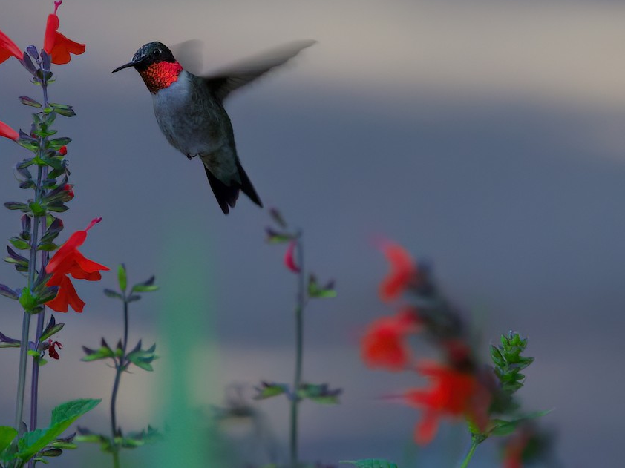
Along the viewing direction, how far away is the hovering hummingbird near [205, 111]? Somewhere near 60.6 centimeters.
